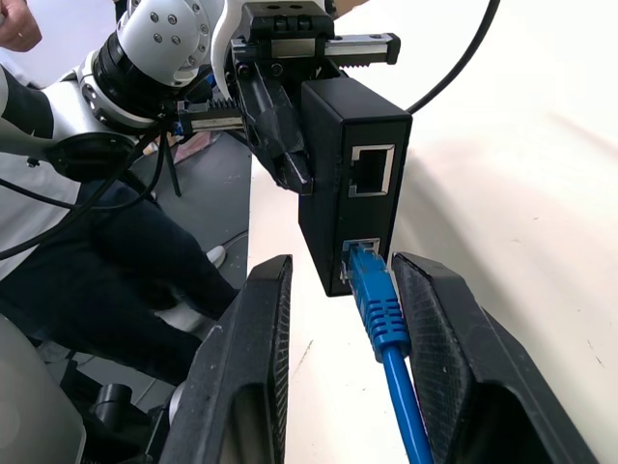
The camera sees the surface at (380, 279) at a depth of 10.1 cm.
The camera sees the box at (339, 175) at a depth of 10.6 cm.
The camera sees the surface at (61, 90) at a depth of 25.4 cm.
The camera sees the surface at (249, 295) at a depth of 7.3 cm.
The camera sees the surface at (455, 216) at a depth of 23.6 cm.
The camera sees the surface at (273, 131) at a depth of 12.5 cm.
